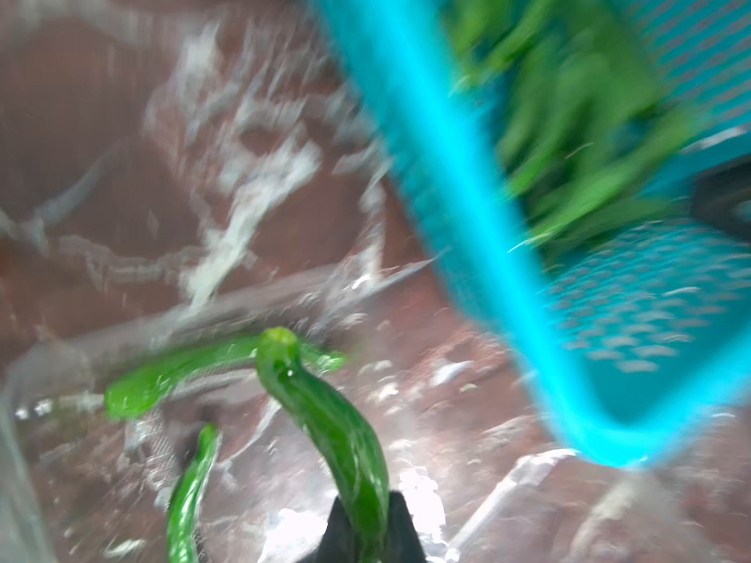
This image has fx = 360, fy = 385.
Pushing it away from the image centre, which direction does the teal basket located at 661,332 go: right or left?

right

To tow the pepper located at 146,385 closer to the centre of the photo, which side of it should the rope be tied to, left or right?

right

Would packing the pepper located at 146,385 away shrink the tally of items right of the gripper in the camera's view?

no

